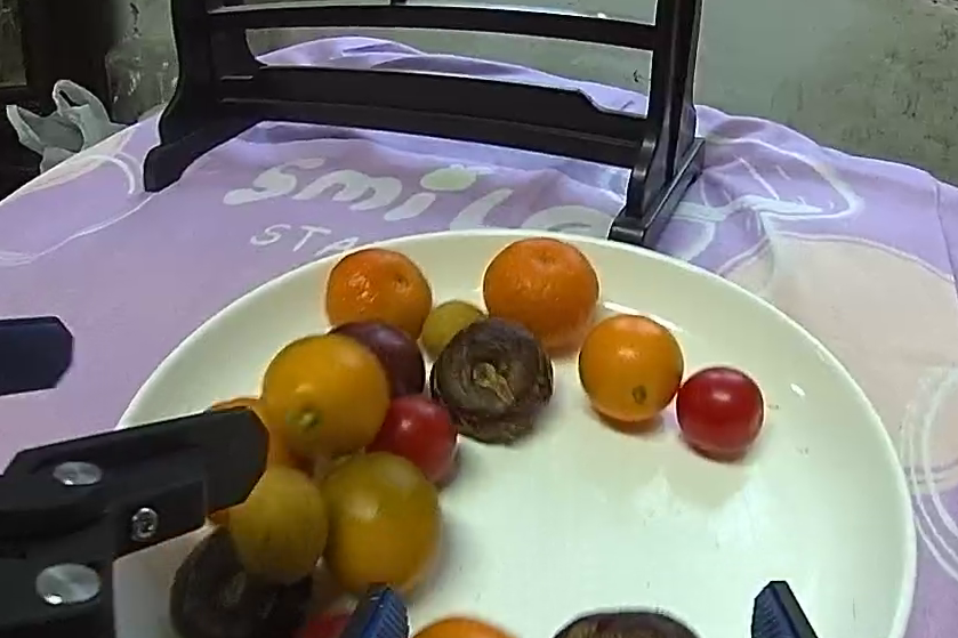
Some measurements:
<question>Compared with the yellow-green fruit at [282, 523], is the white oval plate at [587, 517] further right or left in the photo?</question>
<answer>right</answer>
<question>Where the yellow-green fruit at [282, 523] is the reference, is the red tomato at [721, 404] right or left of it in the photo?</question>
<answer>right</answer>
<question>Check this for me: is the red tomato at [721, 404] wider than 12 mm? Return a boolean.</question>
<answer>true</answer>
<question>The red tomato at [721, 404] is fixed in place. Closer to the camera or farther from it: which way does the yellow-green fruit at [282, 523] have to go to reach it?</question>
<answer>farther</answer>
